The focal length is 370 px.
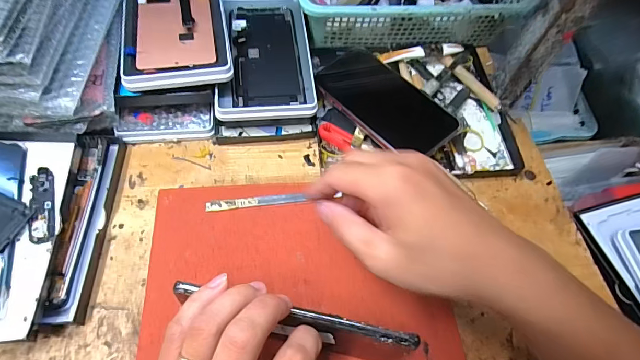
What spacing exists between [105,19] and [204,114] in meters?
0.126

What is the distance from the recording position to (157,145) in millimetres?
364

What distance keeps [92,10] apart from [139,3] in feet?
0.141

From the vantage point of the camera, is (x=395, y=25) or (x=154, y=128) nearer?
(x=154, y=128)

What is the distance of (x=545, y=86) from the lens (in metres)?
0.559

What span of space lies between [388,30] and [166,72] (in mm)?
244

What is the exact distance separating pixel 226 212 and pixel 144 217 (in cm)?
7.4

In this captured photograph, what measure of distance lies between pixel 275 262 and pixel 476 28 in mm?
350

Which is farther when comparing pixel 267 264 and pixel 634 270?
pixel 634 270

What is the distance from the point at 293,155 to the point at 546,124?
40.3 centimetres

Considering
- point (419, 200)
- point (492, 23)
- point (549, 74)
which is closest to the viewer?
point (419, 200)

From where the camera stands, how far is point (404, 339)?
22.5cm

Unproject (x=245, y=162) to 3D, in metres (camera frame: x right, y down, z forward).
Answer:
(-0.076, -0.017, 0.365)

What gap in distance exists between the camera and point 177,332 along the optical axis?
0.664 feet

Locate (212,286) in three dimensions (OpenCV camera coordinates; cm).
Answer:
(-6.6, 6.5, 22.1)

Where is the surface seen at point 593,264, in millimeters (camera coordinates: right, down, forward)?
(242, 76, 338)

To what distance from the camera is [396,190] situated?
0.217 m

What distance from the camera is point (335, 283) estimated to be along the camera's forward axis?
308 millimetres

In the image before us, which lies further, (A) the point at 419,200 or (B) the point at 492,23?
(B) the point at 492,23

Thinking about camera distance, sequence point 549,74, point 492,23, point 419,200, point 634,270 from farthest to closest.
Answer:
point 549,74 → point 492,23 → point 634,270 → point 419,200

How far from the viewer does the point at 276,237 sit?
326mm

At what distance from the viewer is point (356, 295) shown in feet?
1.003

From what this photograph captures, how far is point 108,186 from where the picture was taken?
326 mm
